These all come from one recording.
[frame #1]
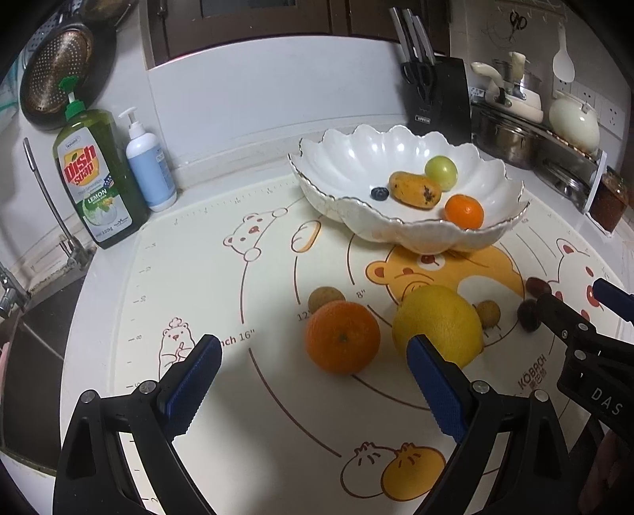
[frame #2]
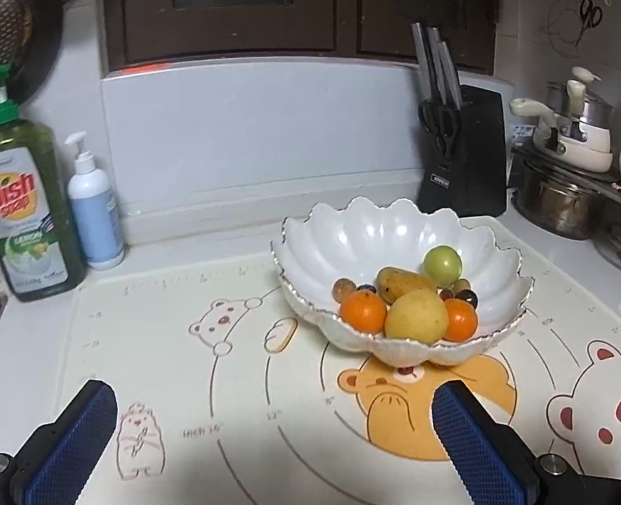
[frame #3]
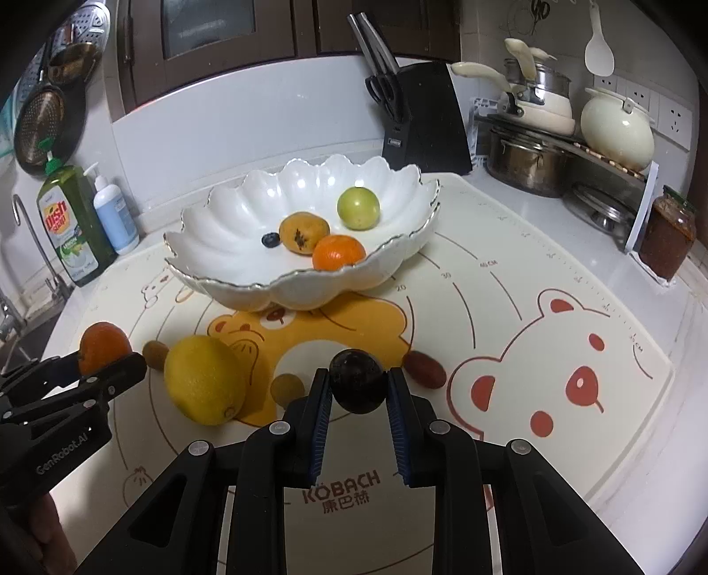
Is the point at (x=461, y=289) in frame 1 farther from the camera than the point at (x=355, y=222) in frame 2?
no

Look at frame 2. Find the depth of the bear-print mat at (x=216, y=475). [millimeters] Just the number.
242

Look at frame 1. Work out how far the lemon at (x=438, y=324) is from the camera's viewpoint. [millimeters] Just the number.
119

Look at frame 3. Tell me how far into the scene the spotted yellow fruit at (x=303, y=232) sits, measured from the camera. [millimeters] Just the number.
247

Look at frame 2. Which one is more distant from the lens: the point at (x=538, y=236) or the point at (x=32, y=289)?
point at (x=538, y=236)

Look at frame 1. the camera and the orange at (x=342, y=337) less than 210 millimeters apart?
yes

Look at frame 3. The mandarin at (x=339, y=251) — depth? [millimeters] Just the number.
219

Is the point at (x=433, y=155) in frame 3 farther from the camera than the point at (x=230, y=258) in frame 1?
yes

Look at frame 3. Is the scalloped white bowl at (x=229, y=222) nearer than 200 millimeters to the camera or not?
no

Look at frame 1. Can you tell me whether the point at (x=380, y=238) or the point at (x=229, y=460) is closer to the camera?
point at (x=229, y=460)

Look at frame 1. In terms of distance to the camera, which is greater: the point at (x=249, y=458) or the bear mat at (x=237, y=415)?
bear mat at (x=237, y=415)

